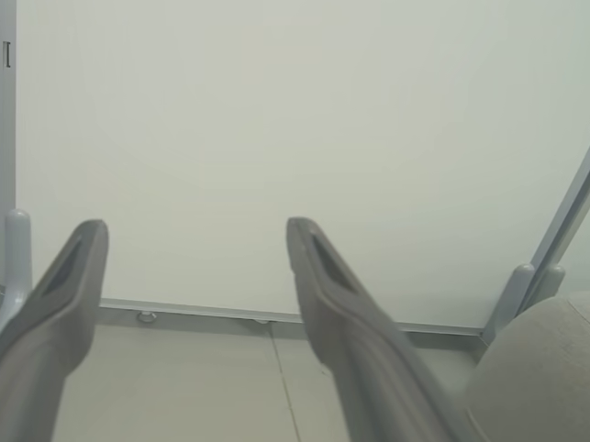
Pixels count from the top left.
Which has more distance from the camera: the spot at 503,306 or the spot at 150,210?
The farther one is the spot at 503,306.
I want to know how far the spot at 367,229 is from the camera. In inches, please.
Close to 33.9 in.
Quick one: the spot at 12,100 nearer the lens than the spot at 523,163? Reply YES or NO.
YES.
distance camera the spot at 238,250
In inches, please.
About 32.0 in from the camera.
